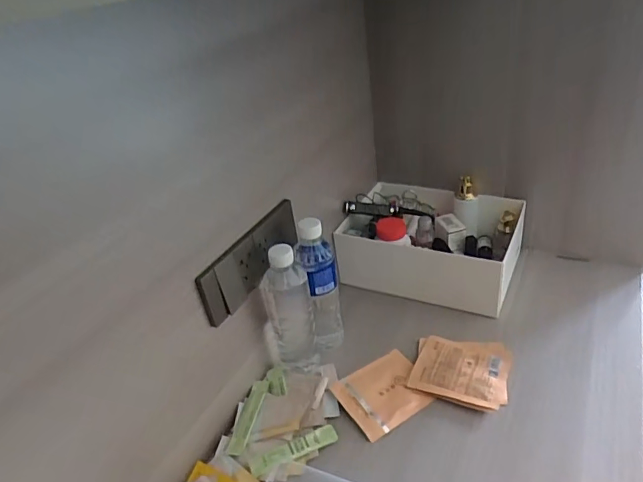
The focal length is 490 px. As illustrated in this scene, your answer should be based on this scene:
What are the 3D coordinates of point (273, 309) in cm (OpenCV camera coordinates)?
(-6.4, 9.4, 66.5)

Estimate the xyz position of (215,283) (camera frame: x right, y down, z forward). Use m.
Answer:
(-0.124, 0.051, 0.585)

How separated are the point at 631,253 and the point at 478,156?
32.8 centimetres

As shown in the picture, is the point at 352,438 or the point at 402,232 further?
the point at 402,232

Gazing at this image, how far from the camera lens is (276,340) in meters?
0.710

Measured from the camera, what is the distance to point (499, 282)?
74.4 cm

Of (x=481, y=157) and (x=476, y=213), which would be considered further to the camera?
(x=481, y=157)

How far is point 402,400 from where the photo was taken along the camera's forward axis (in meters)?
0.659

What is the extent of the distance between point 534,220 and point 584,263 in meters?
0.119

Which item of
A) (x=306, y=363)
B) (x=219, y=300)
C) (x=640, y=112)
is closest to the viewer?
(x=219, y=300)

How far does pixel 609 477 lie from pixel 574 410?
87 millimetres

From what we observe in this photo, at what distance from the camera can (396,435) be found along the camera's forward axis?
624 millimetres

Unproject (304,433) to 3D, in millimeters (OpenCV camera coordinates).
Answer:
(-22, 248, 627)

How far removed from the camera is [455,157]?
36.62 inches

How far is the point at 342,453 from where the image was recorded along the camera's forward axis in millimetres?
613

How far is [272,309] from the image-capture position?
2.191 ft

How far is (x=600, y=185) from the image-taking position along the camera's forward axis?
0.847m

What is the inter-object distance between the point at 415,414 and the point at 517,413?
0.446 ft

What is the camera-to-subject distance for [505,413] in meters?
0.630

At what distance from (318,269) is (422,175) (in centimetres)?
40.1

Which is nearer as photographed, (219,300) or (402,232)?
(219,300)

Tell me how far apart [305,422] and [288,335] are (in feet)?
0.402

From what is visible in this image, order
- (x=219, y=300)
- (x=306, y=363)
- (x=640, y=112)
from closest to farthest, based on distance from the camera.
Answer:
(x=219, y=300), (x=306, y=363), (x=640, y=112)
